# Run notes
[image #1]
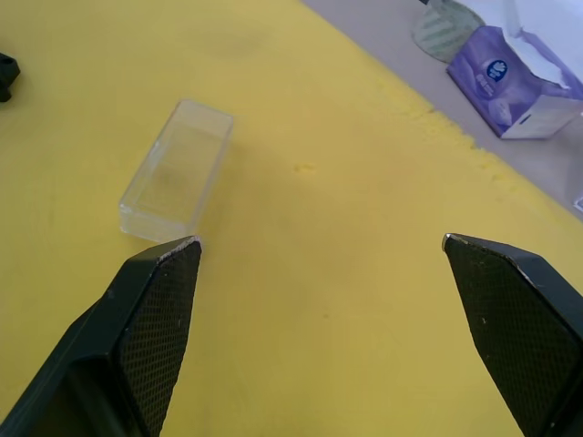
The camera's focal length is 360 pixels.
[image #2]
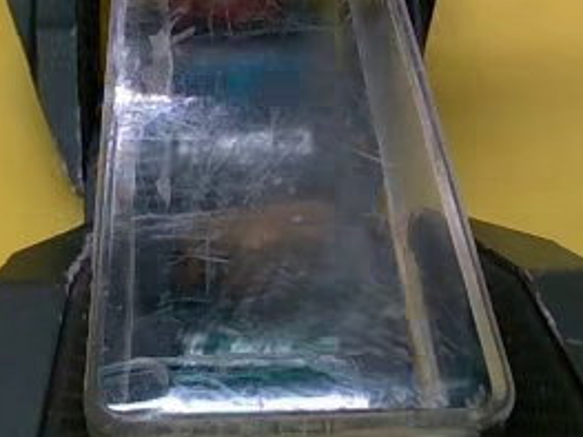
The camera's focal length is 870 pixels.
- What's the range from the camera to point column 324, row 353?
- about 7.7 cm
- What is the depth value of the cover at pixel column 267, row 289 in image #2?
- about 8.2 cm
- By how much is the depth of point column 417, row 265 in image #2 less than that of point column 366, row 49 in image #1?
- 30.5 cm
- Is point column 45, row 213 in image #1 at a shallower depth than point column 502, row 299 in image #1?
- no
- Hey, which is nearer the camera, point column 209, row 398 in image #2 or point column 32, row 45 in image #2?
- point column 209, row 398 in image #2
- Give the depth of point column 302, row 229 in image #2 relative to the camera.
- about 8.7 cm
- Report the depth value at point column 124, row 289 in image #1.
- about 6.7 cm
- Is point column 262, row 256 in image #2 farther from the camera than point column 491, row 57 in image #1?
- no
